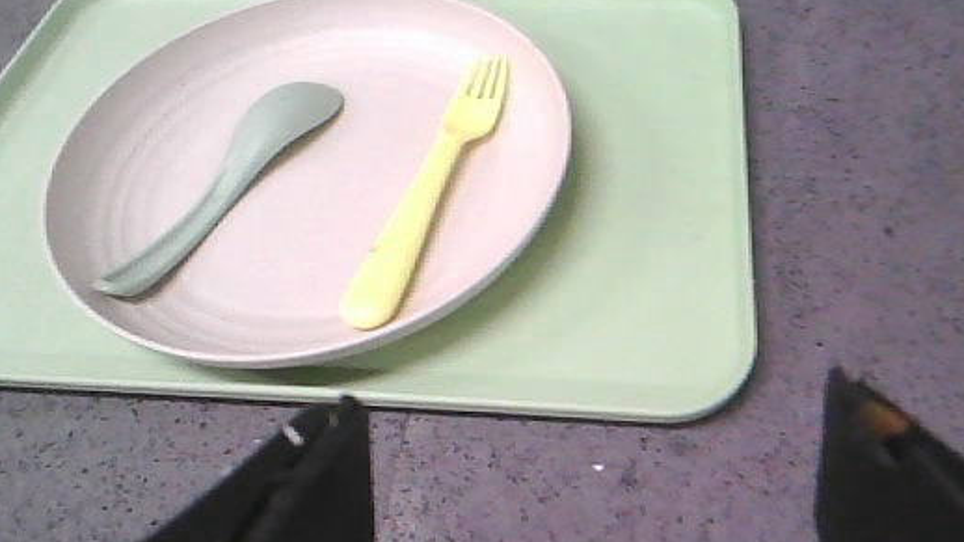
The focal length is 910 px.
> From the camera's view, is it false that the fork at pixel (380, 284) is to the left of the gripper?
no
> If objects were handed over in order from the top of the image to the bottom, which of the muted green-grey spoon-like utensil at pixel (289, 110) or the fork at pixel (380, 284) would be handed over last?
the fork
